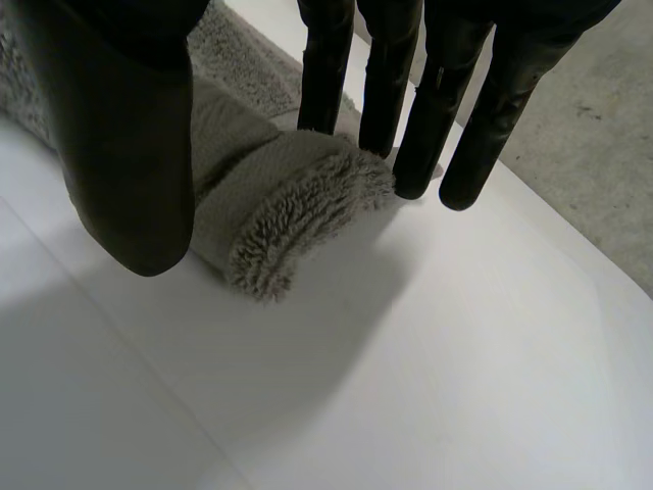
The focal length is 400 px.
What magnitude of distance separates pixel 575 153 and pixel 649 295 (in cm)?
20.8

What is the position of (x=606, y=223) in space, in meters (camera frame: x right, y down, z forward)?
(0.364, -0.024, 0.511)

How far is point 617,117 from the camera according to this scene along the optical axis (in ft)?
1.54

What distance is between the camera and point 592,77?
1.543 ft

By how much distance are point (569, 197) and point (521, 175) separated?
66 millimetres

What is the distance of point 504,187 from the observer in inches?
18.45

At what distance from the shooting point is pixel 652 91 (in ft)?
1.47

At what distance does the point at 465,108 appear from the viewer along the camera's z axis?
1.787 feet

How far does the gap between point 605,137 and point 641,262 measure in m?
0.17

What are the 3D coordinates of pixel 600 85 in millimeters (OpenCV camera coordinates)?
(327, -184, 469)

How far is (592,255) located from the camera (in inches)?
18.29

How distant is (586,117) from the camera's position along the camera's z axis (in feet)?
1.59

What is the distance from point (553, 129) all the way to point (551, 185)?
0.07 metres

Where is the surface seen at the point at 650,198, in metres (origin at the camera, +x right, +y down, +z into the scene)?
(0.396, -0.052, 0.481)

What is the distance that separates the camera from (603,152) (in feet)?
1.60

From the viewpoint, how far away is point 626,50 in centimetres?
44.8
